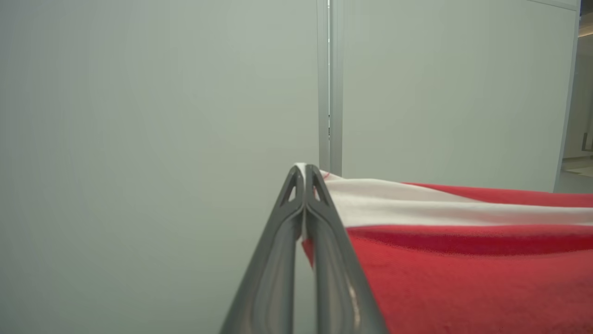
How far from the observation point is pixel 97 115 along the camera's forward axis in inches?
20.56

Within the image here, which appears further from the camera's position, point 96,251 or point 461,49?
point 461,49

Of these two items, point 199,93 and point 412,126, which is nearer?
point 199,93

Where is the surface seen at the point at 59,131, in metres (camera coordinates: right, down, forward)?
(-0.564, -0.070, 0.510)

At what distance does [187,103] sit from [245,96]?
14.3 cm

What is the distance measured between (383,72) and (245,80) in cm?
37.4

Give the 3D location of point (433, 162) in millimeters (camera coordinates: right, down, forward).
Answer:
(419, 6, 682)

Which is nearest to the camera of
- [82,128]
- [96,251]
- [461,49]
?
[82,128]

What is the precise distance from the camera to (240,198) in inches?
24.44

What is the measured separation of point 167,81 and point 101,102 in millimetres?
160

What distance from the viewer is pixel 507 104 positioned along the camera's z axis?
685mm

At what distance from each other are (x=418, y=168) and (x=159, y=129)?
0.729 metres

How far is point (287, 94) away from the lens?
0.597 metres

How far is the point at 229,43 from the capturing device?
55.0 centimetres

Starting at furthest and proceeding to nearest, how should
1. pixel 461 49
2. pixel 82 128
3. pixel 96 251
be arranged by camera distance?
pixel 461 49 > pixel 96 251 > pixel 82 128

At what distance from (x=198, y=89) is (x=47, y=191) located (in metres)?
0.454

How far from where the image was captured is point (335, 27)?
1.852ft

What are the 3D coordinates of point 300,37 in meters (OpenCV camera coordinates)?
(0.013, -0.316, 0.576)

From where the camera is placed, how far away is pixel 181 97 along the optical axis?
55.1 centimetres

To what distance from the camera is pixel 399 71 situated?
0.620m

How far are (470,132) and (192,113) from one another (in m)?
0.808

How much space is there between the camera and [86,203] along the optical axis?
0.549 m
